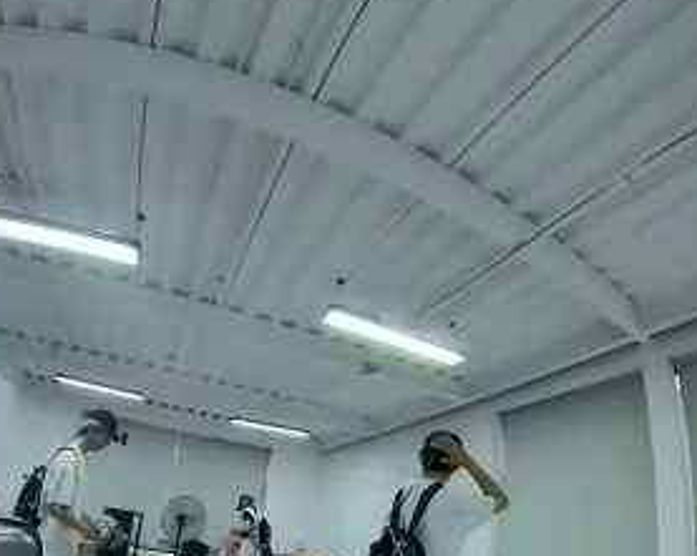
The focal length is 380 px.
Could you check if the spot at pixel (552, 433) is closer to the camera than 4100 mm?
Yep.
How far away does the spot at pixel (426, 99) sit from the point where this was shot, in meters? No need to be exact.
1.78 m.
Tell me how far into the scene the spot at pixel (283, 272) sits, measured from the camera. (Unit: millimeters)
2823 mm.
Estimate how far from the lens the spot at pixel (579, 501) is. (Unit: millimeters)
2667 mm.
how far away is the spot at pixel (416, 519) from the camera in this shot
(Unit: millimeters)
1280 mm.
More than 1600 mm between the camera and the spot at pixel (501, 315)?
Yep.
